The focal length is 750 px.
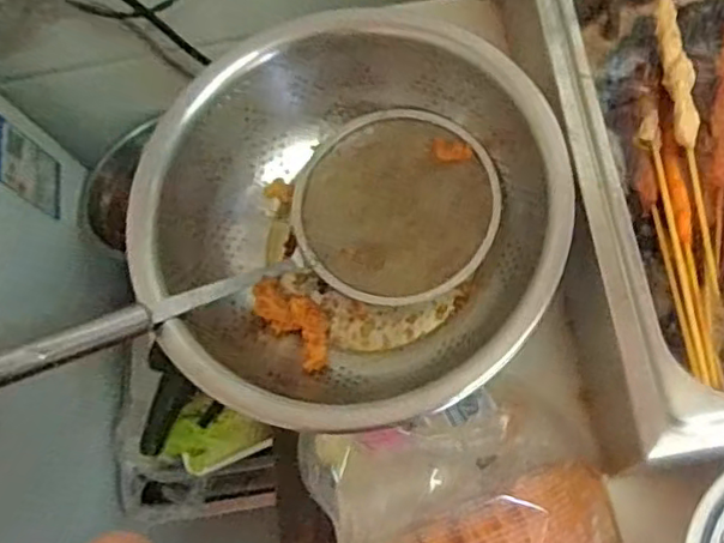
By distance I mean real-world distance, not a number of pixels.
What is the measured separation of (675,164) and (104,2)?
494mm

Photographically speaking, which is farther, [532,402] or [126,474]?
[126,474]

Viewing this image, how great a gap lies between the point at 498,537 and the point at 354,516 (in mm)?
94

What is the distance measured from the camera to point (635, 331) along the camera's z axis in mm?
390

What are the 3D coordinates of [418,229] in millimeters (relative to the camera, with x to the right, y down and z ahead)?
(42, -29, 527)

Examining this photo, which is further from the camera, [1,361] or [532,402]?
[532,402]

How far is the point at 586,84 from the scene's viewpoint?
0.45 m

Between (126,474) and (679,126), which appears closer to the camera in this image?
(679,126)

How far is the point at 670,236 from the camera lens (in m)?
0.45

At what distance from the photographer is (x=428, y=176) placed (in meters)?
0.53

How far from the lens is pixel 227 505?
0.81m

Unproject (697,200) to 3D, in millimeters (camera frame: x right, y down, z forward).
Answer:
(222, -47, 471)

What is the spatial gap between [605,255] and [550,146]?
77 millimetres

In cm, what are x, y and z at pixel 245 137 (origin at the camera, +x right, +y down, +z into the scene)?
(-7.7, -9.2, 54.5)

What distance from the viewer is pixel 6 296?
70.5 cm

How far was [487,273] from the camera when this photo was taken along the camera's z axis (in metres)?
0.50

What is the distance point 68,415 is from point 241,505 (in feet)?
0.64

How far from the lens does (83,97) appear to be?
2.787 feet

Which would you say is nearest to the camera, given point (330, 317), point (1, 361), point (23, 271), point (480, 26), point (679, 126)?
point (1, 361)

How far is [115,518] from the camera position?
0.79 m

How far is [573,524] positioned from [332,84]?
0.33 meters

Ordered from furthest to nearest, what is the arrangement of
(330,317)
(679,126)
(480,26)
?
(480,26)
(330,317)
(679,126)
